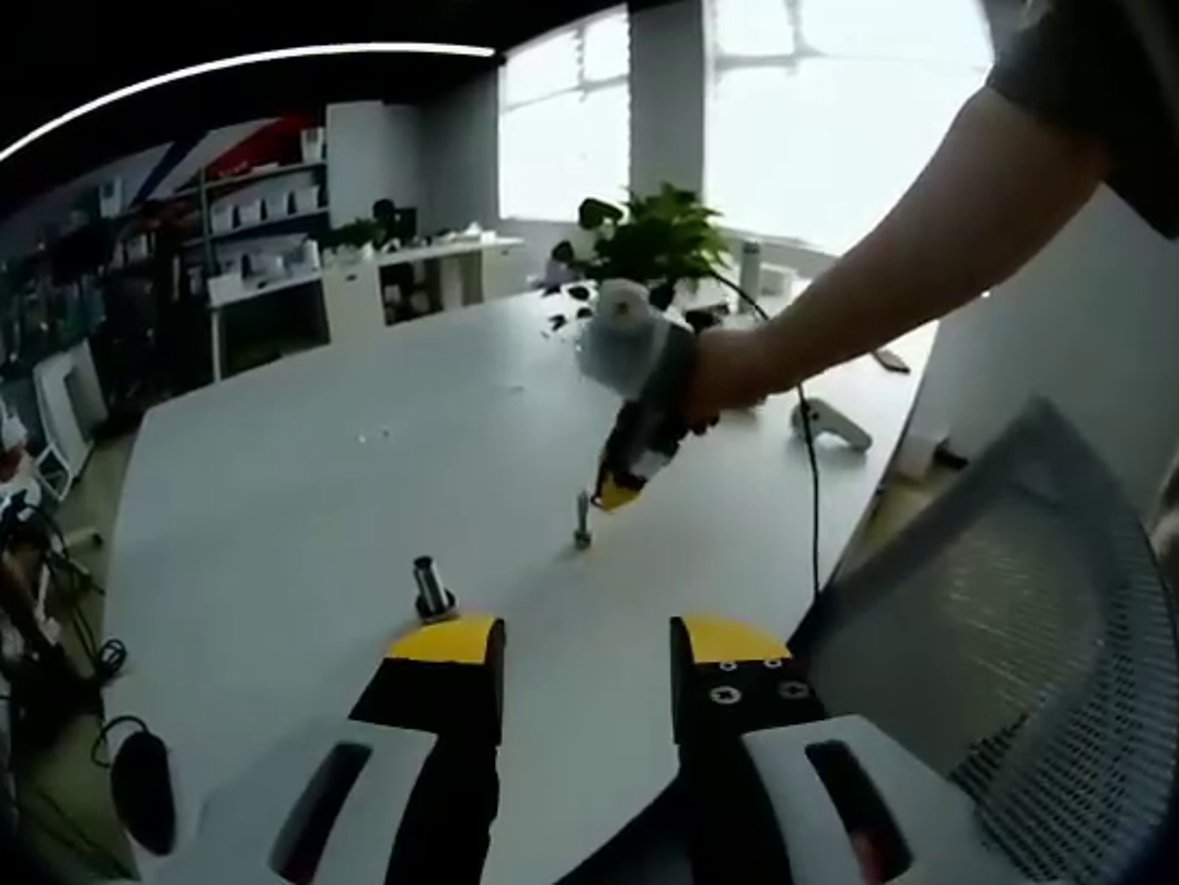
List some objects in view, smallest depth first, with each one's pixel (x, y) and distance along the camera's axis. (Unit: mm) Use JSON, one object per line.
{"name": "dark metal cylinder", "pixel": [433, 598], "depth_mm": 328}
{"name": "white handheld device", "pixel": [823, 418], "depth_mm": 586}
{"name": "green potted plant", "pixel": [660, 241], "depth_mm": 957}
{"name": "white desk", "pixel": [481, 249], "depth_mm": 3185}

